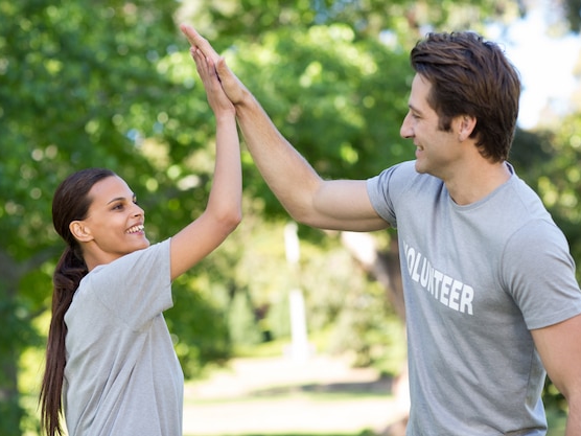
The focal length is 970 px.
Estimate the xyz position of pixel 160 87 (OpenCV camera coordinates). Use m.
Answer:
(-1.63, -1.64, 12.11)

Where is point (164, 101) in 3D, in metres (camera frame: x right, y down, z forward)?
(-1.53, -1.41, 11.75)

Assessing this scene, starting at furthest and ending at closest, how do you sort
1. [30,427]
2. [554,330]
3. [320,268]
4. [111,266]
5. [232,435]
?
[320,268], [232,435], [30,427], [111,266], [554,330]

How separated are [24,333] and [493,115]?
322 inches

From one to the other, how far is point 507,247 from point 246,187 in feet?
38.0

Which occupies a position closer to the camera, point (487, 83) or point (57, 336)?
point (487, 83)

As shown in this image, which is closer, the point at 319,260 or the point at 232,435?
the point at 232,435

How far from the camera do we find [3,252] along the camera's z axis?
43.8 ft

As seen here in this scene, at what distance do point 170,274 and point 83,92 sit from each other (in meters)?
8.32

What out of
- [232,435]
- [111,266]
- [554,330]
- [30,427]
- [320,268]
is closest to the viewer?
[554,330]

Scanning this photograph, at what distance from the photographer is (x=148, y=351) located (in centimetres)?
289

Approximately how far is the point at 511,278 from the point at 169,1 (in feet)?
45.9

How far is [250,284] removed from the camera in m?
50.0

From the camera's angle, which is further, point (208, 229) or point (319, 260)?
point (319, 260)

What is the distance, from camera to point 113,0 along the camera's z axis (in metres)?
15.2

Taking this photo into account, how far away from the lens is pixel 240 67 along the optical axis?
12.4 meters

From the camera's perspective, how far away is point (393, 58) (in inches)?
560

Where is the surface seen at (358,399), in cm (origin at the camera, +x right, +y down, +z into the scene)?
(225, 597, 3179)

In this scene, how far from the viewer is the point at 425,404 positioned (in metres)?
2.64

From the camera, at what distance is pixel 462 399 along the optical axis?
258 centimetres

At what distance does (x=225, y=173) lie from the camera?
9.69ft

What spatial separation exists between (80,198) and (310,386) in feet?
114

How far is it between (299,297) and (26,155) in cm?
3657
